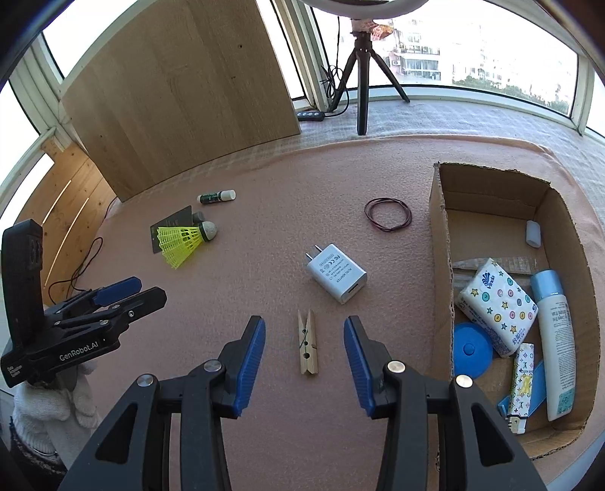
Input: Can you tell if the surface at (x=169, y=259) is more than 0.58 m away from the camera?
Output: no
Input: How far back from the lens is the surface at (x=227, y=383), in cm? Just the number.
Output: 7.3
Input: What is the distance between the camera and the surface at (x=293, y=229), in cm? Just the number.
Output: 27.7
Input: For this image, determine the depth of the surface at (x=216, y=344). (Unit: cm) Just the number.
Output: 22.8
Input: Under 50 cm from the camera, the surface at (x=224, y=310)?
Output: yes
